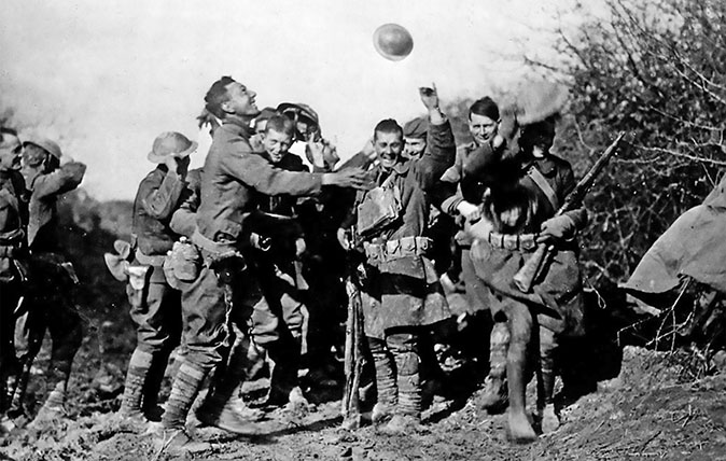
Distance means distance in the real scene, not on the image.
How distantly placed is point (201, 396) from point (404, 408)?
1393 mm

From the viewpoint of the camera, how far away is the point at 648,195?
31.5ft

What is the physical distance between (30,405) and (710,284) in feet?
15.0

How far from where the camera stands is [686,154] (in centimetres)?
848

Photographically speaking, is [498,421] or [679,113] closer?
[498,421]

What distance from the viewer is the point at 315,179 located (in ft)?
20.1

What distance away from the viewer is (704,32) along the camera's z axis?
9055 millimetres

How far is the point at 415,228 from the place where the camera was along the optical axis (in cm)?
657

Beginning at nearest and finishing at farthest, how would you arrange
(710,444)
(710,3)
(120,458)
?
(710,444)
(120,458)
(710,3)

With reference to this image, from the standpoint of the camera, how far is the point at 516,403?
6160 mm

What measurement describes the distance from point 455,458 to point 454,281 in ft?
6.08

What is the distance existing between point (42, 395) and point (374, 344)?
2.43m

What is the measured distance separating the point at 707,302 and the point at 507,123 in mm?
1900

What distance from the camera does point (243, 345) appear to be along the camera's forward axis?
22.1 feet

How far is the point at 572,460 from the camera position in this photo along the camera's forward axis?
217 inches

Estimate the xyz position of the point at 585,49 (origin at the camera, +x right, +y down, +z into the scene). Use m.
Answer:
(2.14, -1.75, 9.73)

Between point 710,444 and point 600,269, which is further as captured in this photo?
point 600,269

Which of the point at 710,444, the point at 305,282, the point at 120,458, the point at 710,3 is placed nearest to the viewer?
the point at 710,444

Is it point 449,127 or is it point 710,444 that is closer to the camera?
point 710,444

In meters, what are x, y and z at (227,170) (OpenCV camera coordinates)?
(-0.83, -0.37, 6.23)

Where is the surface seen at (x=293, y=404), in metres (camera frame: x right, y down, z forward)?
(-0.50, 1.25, 7.24)

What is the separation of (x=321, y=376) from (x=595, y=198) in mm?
3519

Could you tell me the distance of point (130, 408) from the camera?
676 centimetres
